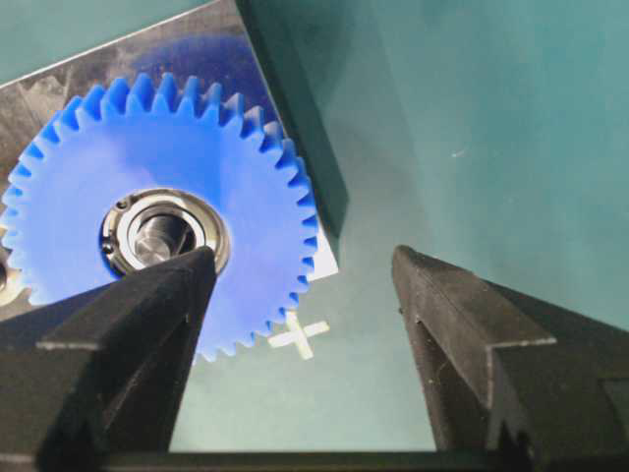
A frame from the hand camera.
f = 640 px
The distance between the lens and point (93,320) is 0.099 metres.
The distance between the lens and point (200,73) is 0.201 metres.
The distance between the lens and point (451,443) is 0.117 metres.
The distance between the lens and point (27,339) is 0.090 metres.
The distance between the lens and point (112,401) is 0.094 metres.
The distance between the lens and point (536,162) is 0.237 metres.
